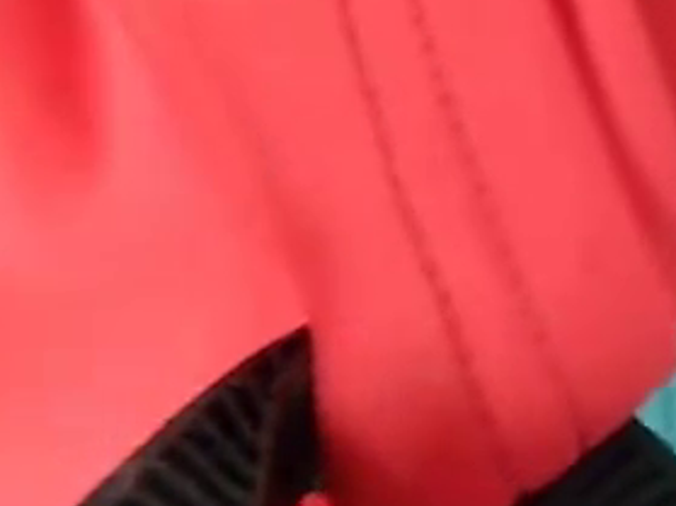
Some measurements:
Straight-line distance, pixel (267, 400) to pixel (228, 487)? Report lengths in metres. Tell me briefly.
As the crow flies, pixel (267, 400) to pixel (228, 487) is 0.015 m.

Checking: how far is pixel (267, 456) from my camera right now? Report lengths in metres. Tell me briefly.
In this image, the depth of pixel (267, 456) is roughly 0.109 m.

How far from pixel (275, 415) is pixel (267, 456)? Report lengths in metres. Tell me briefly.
distance from pixel (267, 456) to pixel (275, 415) is roughly 0.007 m

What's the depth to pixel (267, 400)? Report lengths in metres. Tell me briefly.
The estimated depth of pixel (267, 400) from the camera is 0.117 m.

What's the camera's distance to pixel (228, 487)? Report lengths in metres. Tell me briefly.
Looking through the camera, pixel (228, 487) is about 0.104 m away.

